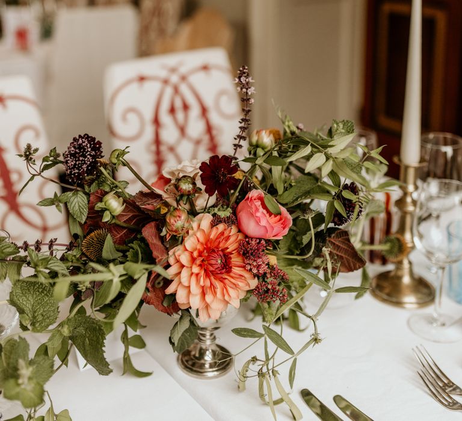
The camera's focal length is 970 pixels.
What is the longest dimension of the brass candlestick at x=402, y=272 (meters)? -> 0.18 m.
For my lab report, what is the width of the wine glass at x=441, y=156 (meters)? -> 0.07 m.
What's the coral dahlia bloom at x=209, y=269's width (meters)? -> 0.11 m.
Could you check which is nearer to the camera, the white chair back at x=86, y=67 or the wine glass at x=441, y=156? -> The wine glass.
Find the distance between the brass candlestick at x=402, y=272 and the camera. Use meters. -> 1.26 m.
